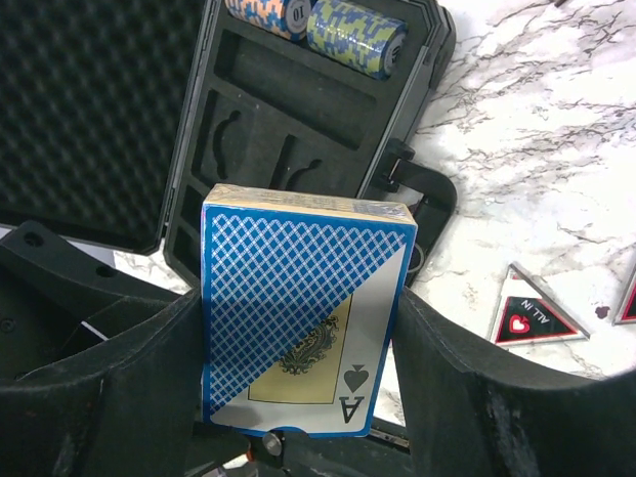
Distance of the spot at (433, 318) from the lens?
approximately 0.106 metres
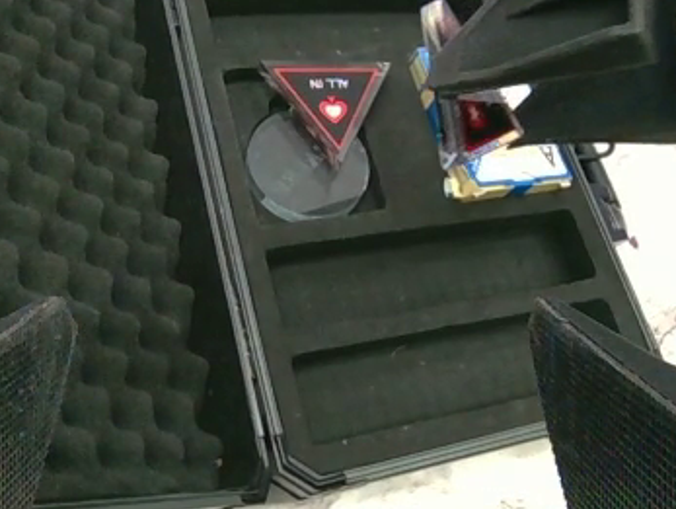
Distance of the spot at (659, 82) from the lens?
approximately 0.267 metres
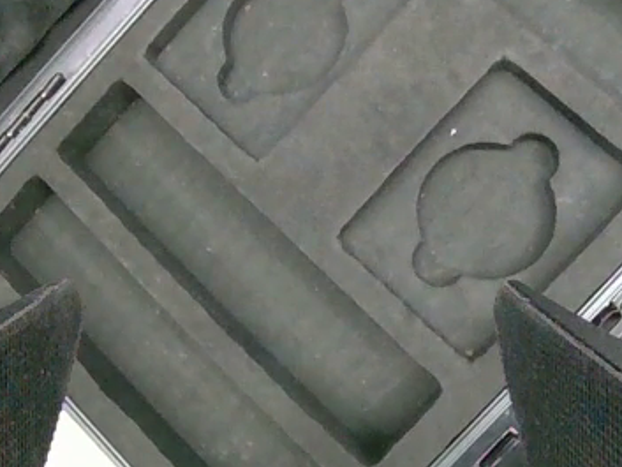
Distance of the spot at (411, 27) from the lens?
approximately 0.253 metres
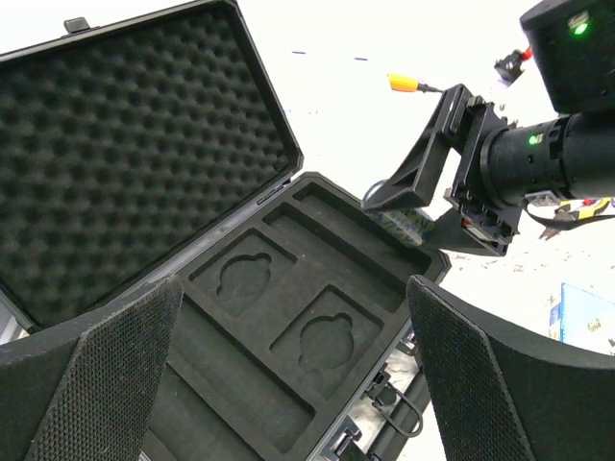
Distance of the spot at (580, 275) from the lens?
approximately 0.491 metres
